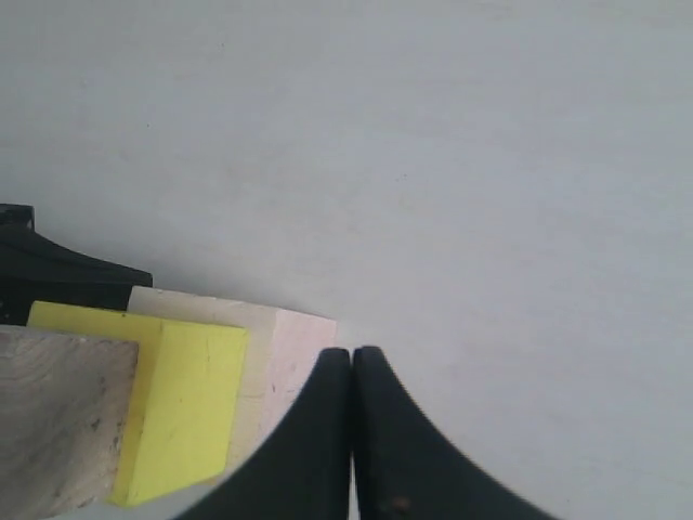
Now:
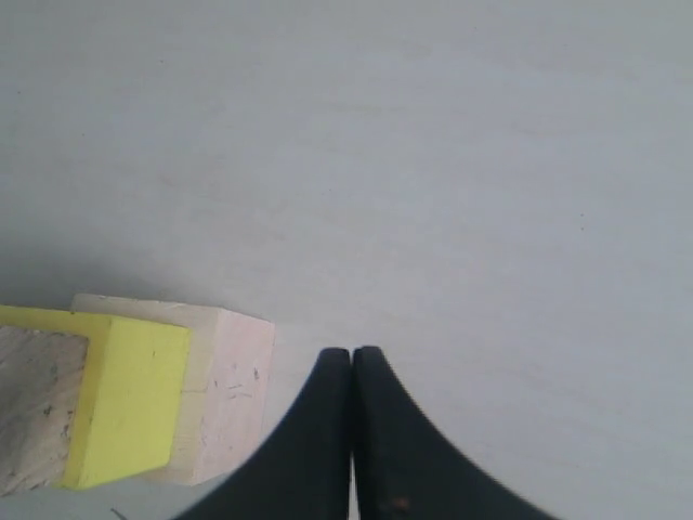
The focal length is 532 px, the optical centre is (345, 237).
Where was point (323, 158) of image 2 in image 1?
[388, 143]
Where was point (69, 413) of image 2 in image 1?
[118, 425]
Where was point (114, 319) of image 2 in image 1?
[165, 323]
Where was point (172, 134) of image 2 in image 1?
[231, 119]
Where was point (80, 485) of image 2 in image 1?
[129, 501]
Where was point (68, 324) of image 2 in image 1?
[119, 327]
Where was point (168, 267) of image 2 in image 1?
[226, 257]
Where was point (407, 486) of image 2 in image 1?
on the gripper
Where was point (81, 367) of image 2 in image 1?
[131, 375]
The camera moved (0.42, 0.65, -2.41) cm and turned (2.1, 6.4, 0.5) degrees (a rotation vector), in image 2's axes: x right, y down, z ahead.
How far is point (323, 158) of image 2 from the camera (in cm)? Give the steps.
Match in image 1: (388, 143)
Lens distortion: small
Without the rotation = (388, 143) rotated by (-2.1, -6.4, -0.5) degrees = (328, 163)
Parallax in x = 328 - 323 = 5 px, too small to triangulate
Estimated depth ≈ 34.5 cm
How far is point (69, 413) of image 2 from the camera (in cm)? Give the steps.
Match in image 1: (118, 425)
Lens distortion: small
Without the rotation = (118, 425) rotated by (-2.1, -6.4, -0.5) degrees = (42, 461)
Parallax in y = 461 - 413 = 48 px
Pixels from centre = 461 - 237 = 224 px
Depth = (focal length * move down - pixels from centre * move ahead) / parallax = (532 * 0.65 - 224 * (-2.41)) / 48 = (345.8 - (-539.84)) / 48 = 885.64 / 48 = 18.5 cm
